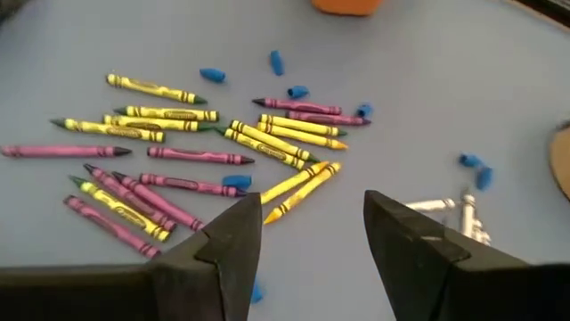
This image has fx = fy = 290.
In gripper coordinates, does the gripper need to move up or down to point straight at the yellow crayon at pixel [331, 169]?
down
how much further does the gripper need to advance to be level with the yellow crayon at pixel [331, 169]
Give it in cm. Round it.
16
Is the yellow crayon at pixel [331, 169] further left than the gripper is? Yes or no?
No.
